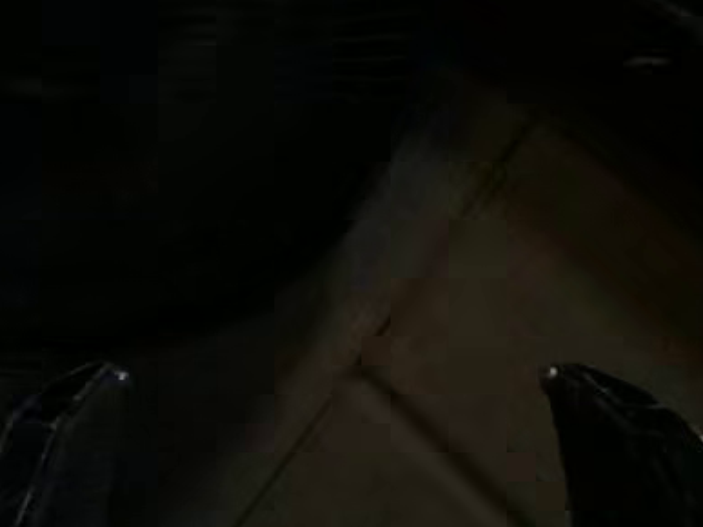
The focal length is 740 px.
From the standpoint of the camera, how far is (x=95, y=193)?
1.194 feet

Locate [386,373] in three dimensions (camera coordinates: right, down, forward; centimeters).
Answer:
(2.0, 6.6, 44.5)

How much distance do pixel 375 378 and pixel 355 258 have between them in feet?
0.250

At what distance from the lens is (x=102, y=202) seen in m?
0.366

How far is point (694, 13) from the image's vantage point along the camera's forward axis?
29.3 cm

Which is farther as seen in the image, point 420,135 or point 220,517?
point 220,517

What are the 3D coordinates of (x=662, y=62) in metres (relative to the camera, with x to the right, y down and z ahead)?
(0.120, -0.078, 0.302)

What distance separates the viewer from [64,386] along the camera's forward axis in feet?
0.315

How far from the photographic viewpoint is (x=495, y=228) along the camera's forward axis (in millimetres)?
377

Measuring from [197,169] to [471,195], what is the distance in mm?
138

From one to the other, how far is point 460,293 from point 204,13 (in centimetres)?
19.0

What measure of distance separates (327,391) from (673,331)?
216 millimetres

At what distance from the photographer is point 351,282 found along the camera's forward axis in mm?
439

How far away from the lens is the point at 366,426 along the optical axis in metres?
0.467

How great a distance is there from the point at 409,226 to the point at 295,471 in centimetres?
21.9

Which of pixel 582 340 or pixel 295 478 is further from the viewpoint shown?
pixel 295 478

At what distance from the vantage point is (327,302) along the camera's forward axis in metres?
0.454

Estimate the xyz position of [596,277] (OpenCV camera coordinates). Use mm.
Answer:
(113, 7, 354)

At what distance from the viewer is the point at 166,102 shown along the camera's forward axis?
0.353 m

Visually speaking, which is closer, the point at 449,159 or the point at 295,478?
the point at 449,159

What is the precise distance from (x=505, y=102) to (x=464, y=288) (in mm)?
98
